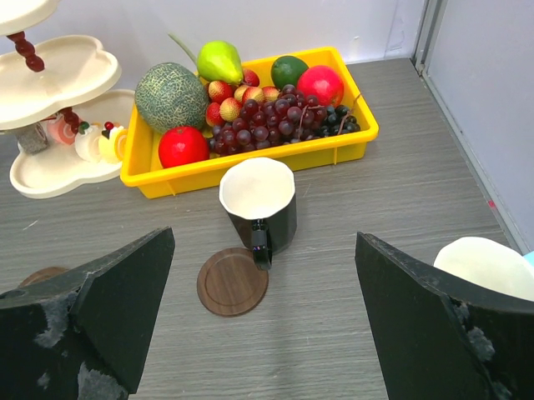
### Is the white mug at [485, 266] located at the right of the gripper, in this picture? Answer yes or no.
yes

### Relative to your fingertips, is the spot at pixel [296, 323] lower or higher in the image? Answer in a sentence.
The spot at pixel [296, 323] is lower in the image.

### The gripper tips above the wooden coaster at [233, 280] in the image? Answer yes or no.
Yes.

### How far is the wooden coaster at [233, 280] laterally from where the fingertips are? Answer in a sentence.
I need to move sideways to line up with the wooden coaster at [233, 280], and the move is 4.1 cm left.

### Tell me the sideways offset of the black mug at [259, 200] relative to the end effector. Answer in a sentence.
The sideways correction needed to align the end effector with the black mug at [259, 200] is 0.7 cm left.

